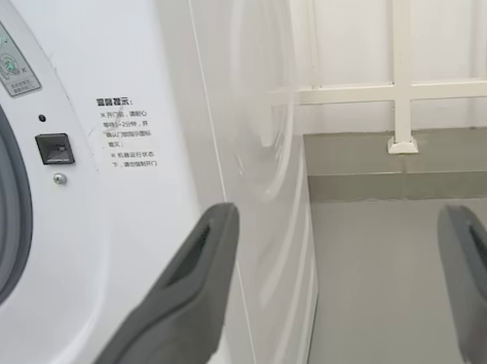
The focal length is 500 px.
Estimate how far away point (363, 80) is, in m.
1.20
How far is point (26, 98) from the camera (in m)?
0.33
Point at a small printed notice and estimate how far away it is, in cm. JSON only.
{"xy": [128, 128], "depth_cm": 30.6}
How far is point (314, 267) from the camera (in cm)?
83.3
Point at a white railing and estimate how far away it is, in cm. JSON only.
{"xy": [343, 94], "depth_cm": 109.9}
